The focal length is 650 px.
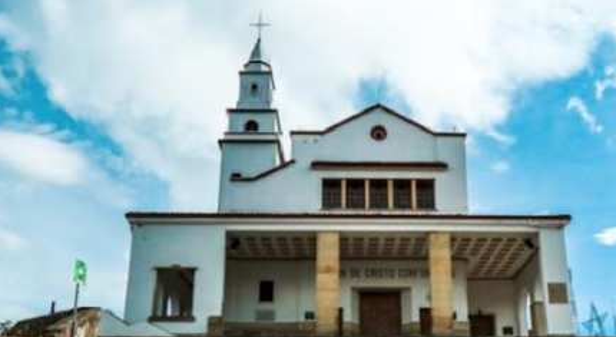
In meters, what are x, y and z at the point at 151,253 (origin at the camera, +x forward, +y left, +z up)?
(20.74, 4.94, -2.70)

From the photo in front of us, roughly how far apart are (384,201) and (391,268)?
2.60 meters

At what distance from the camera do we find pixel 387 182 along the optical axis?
987 inches

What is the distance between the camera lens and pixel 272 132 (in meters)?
32.9

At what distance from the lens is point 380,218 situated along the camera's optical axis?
20854 mm

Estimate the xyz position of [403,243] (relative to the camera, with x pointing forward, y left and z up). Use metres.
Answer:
(22.92, -3.41, -2.68)

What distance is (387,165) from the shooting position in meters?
25.1

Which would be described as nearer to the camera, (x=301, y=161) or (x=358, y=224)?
(x=358, y=224)

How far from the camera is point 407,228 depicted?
20.7 m

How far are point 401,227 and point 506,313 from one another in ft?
29.7

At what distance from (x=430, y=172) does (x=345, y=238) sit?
478cm

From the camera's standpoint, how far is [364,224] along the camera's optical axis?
20.8 m

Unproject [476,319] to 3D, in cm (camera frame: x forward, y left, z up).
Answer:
(2685, -712, -637)

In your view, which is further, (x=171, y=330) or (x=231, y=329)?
(x=231, y=329)

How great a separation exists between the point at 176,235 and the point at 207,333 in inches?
129

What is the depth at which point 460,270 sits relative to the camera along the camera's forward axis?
2477 cm

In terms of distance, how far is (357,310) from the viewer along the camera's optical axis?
80.1 ft

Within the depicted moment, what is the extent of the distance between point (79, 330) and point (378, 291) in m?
12.6

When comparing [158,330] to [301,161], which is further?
[301,161]

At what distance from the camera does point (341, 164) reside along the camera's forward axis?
25.1 m

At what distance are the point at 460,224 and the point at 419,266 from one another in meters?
4.42
